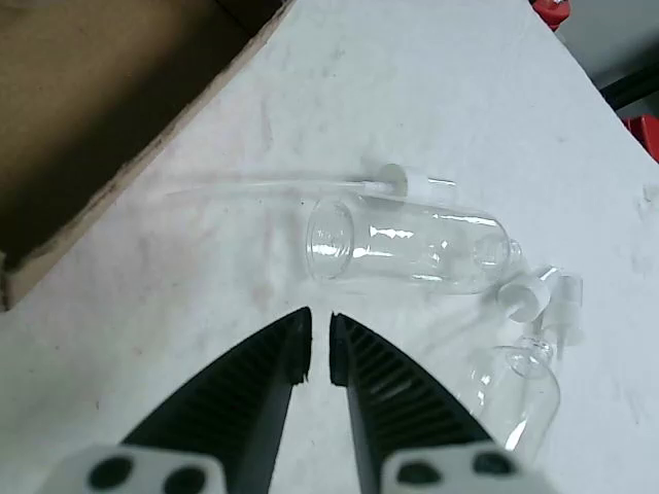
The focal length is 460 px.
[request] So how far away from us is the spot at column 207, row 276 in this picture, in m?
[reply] ~0.173 m.
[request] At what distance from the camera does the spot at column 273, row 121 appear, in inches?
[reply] ~8.2 in.
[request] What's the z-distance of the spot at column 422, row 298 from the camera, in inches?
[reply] ~9.1 in.
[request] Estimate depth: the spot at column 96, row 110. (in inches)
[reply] ~6.4 in.
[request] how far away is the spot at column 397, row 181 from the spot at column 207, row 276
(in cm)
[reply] ~9.6 cm.
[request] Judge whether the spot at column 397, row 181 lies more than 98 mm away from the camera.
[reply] Yep.
